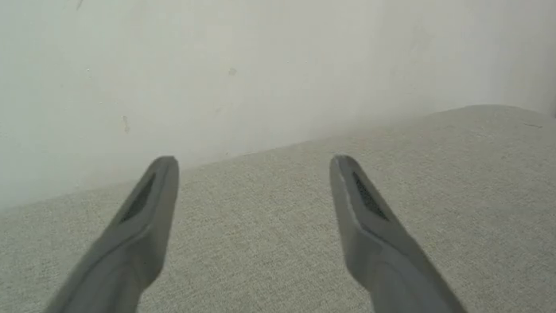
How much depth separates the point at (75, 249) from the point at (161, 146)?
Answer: 21.5 cm
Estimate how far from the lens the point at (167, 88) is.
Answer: 42.5 cm
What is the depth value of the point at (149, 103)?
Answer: 42.5 cm
